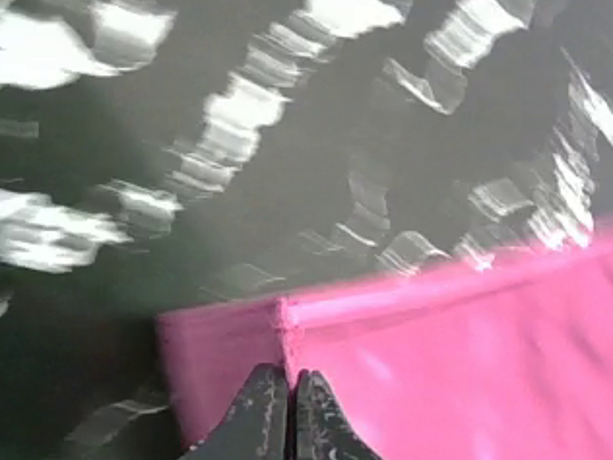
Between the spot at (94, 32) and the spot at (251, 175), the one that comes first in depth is the spot at (94, 32).
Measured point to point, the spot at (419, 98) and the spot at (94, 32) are 0.120 metres apart.
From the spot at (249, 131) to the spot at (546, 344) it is 0.165 metres.
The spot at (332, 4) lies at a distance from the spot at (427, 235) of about 0.083 metres.
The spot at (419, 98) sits 0.266 metres from the camera.
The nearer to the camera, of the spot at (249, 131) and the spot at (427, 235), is the spot at (249, 131).
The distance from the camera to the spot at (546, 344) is 0.309 metres.
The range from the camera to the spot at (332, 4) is 0.241 metres.
